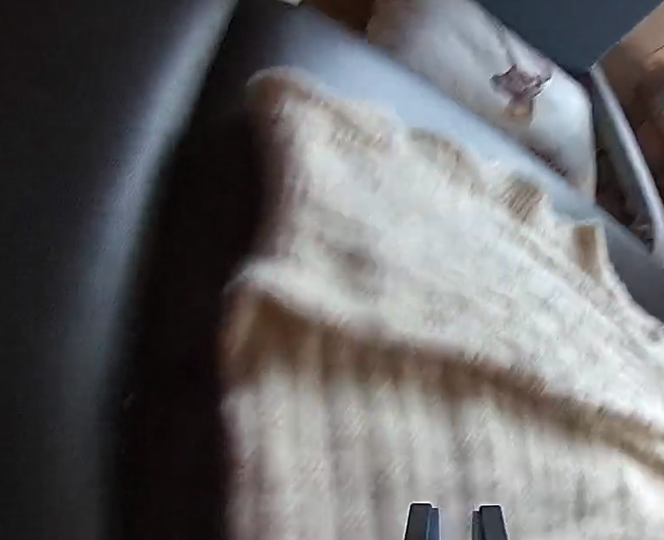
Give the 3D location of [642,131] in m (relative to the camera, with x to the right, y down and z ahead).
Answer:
(0.865, -0.444, 1.341)

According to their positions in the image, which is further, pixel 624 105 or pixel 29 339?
pixel 624 105

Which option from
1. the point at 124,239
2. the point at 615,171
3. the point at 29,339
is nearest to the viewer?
the point at 29,339

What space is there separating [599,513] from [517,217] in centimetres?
21.4

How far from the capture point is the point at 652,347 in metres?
0.402

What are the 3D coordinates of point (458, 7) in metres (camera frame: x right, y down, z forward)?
(0.175, -0.426, 0.769)

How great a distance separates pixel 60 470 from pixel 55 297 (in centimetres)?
6.5

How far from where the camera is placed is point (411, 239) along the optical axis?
0.266 metres

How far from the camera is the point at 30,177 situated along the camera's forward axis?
0.207 metres

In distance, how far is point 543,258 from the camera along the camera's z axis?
1.145 ft

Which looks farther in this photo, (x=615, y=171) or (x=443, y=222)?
(x=615, y=171)

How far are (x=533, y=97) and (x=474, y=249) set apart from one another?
62.4cm

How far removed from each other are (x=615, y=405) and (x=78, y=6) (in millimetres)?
428

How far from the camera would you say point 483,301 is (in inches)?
10.96

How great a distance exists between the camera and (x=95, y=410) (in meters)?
0.179

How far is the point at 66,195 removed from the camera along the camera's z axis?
0.700 feet

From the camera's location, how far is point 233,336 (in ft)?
0.641

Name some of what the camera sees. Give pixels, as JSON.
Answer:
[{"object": "cream cable-knit sweater", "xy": [416, 324]}]
